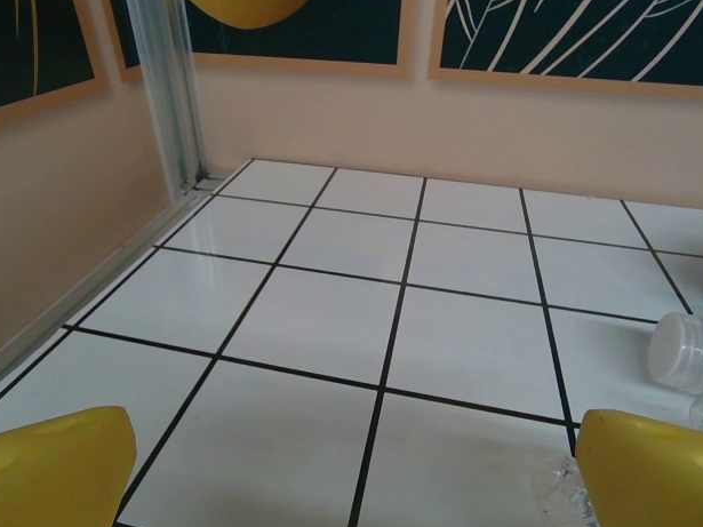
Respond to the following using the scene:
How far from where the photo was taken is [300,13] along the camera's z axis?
17.11 inches

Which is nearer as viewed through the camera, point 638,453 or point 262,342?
point 638,453

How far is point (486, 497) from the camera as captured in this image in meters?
0.201

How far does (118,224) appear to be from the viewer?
1.416ft

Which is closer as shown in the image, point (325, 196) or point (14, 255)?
point (14, 255)

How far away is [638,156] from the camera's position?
17.41 inches

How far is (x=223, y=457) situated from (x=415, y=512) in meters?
0.092

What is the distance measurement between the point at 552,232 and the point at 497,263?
8.0 cm

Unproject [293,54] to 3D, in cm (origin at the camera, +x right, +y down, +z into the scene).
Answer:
(-5.9, -21.2, 45.7)

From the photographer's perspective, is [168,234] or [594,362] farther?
[168,234]

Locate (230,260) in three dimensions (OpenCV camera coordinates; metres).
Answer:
(-0.095, -0.003, 0.352)

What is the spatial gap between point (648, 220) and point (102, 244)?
0.510 meters

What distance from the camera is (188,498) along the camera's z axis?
19.7 cm

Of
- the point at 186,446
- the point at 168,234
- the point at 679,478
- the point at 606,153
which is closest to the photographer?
the point at 679,478

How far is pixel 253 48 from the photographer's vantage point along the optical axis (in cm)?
46.1

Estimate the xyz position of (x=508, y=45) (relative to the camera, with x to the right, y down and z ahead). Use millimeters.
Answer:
(144, -200, 414)

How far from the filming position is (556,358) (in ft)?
0.899

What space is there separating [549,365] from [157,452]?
0.725ft

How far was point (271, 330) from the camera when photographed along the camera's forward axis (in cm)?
28.8

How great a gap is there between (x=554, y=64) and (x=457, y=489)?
38.2 cm

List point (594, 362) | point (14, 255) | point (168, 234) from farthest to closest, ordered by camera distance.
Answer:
point (168, 234), point (14, 255), point (594, 362)

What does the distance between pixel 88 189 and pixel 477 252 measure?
338mm

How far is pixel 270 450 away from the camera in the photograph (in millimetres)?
218
